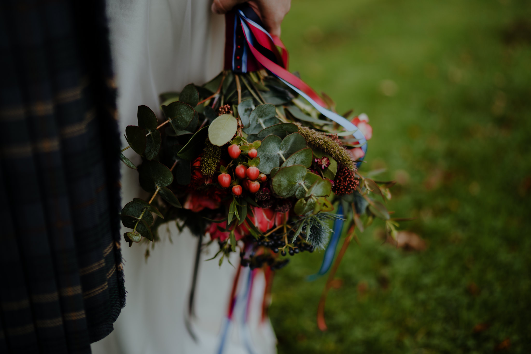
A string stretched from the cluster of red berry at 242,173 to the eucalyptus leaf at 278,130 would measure 0.064 metres.
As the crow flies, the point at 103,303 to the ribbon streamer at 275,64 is 0.330 metres.
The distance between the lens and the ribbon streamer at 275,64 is 0.474 metres.
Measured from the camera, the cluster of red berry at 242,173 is 0.414 metres away.
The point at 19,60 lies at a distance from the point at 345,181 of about 0.325 metres.
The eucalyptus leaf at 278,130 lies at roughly 0.435 metres from the camera.
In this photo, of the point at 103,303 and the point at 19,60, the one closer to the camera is the point at 19,60.
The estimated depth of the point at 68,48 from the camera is 0.351 metres.
